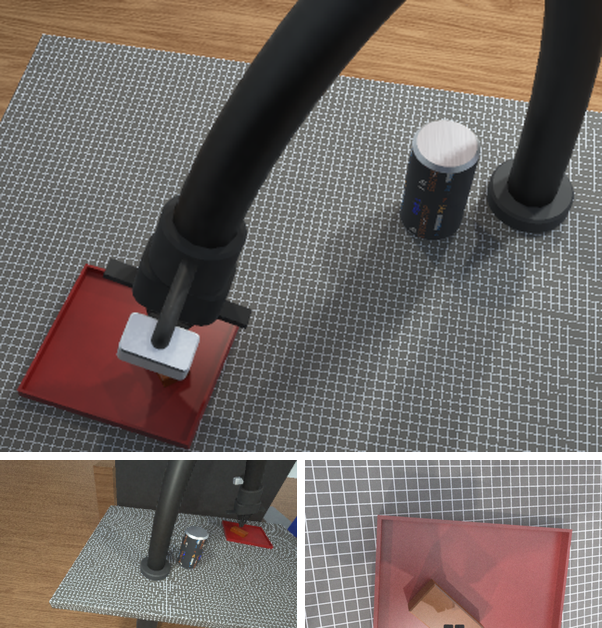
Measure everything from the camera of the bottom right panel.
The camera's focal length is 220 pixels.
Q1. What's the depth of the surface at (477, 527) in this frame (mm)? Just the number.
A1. 187

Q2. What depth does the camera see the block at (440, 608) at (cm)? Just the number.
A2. 17

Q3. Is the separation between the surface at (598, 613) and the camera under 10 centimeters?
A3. no

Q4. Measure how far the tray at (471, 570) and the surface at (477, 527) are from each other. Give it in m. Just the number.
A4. 0.04

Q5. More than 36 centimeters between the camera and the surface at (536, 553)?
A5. no

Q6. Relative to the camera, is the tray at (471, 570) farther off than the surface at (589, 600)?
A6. no

